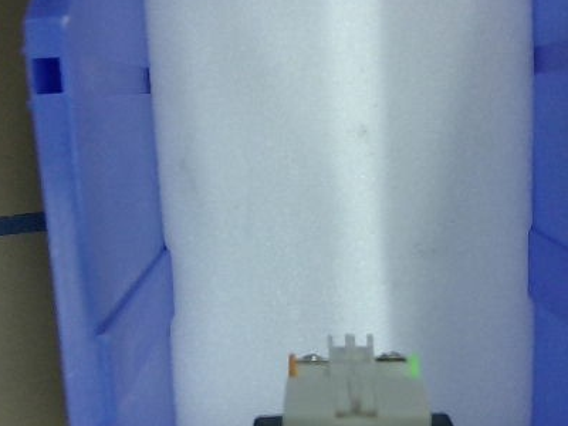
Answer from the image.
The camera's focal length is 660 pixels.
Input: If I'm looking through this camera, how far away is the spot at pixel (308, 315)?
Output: Approximately 13.4 inches
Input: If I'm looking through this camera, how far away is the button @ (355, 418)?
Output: Approximately 5.6 inches
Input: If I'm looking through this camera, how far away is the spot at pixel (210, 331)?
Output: Approximately 13.4 inches
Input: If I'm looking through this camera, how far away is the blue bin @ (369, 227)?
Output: Approximately 13.1 inches
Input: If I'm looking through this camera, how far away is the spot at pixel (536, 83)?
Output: Approximately 12.5 inches
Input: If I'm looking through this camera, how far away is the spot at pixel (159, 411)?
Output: Approximately 12.2 inches
